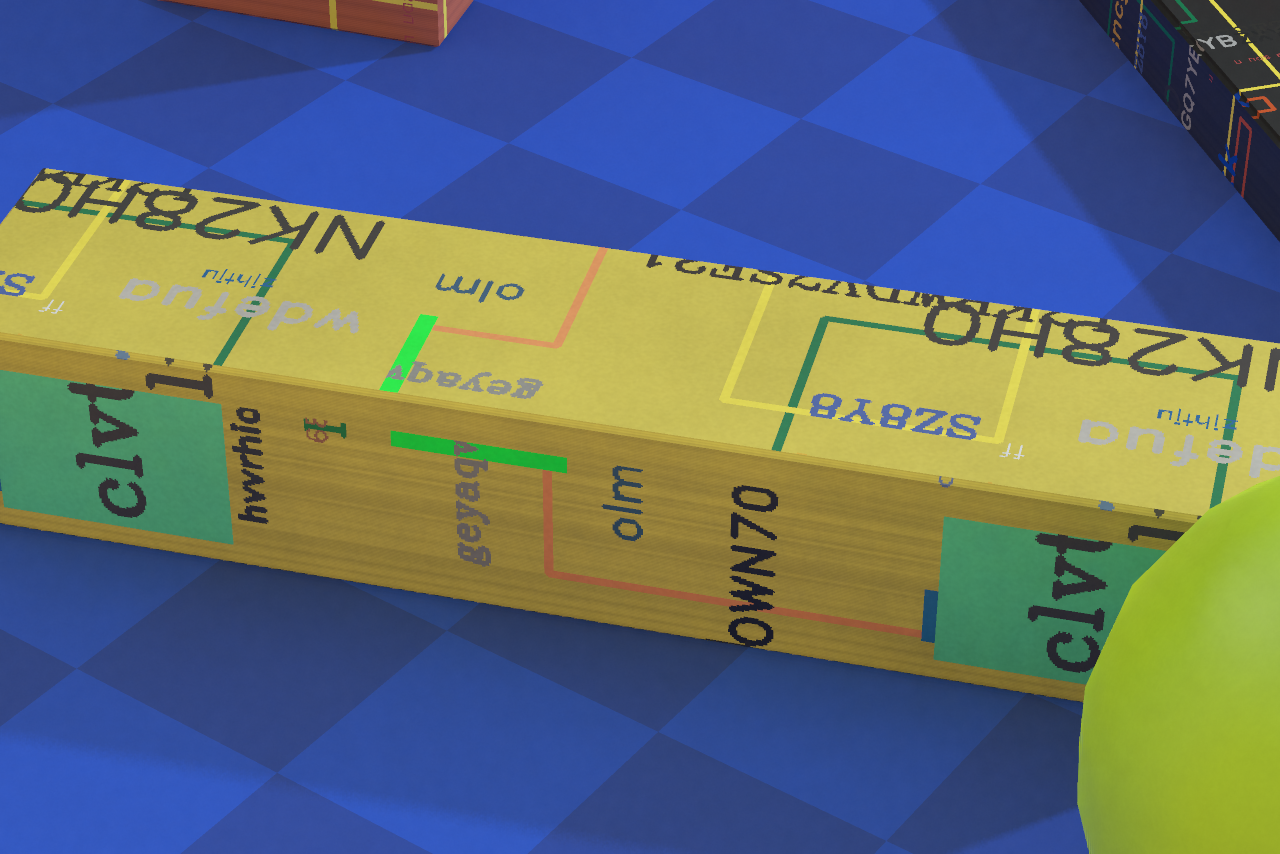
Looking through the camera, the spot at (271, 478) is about 476 mm away.
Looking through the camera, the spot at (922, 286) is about 549 mm away.
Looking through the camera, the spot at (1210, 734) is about 372 mm away.
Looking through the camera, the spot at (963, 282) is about 550 mm away.
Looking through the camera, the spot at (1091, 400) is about 461 mm away.
